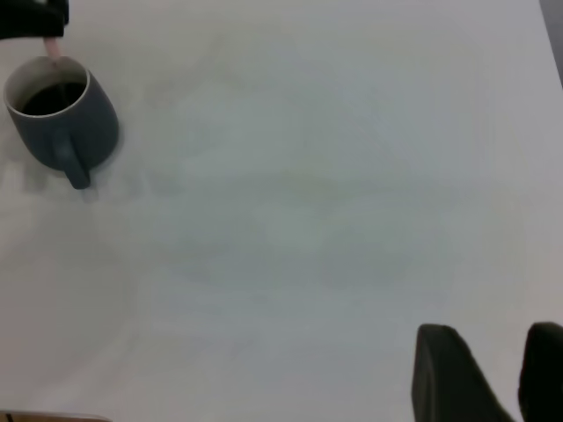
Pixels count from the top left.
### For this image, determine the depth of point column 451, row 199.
~0.553 m

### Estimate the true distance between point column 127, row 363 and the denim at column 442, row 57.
I can't see the denim here.

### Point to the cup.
column 71, row 127

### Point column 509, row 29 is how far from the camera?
~0.683 m

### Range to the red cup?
I can't find the red cup in this picture.

